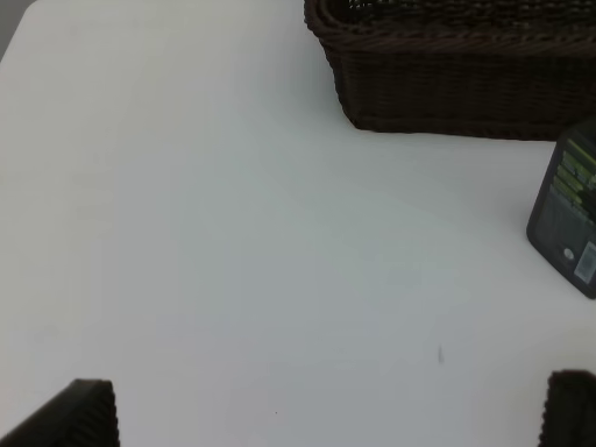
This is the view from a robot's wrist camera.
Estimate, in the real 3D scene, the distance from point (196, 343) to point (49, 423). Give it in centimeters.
Around 33.4 cm.
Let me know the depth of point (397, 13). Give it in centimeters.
Roughly 65.9 cm from the viewpoint.
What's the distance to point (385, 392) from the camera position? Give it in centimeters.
It's about 41.3 cm away.
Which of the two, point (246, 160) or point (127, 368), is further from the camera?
Point (246, 160) is the more distant one.
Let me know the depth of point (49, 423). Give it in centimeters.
The camera is 10.1 cm from point (49, 423).
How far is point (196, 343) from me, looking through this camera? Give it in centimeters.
Looks like 43.1 cm.
